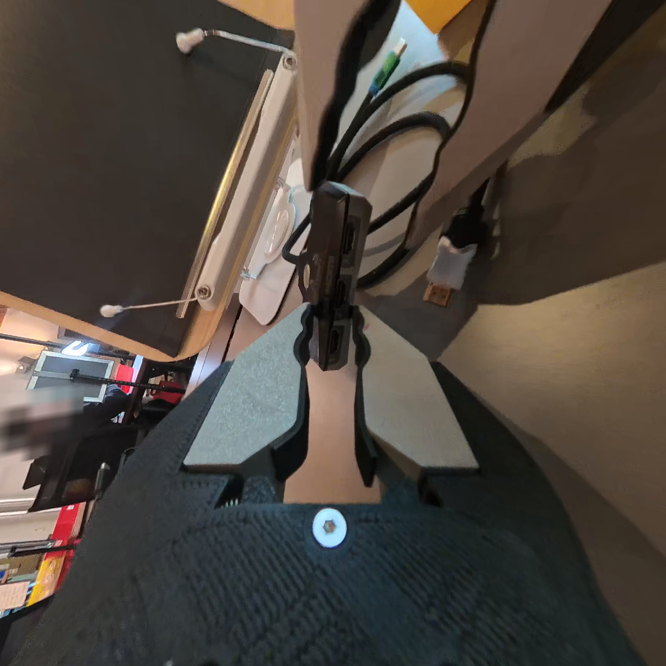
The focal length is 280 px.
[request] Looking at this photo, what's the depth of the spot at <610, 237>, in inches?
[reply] 4.3 inches
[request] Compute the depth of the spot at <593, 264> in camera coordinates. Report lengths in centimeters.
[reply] 11.1 centimeters
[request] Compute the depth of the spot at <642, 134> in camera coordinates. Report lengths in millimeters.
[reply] 110 millimeters
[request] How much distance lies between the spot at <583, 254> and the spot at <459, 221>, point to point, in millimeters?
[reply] 55 millimeters
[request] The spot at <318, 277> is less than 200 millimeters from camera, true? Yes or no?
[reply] Yes
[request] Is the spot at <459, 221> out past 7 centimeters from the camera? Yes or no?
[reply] Yes
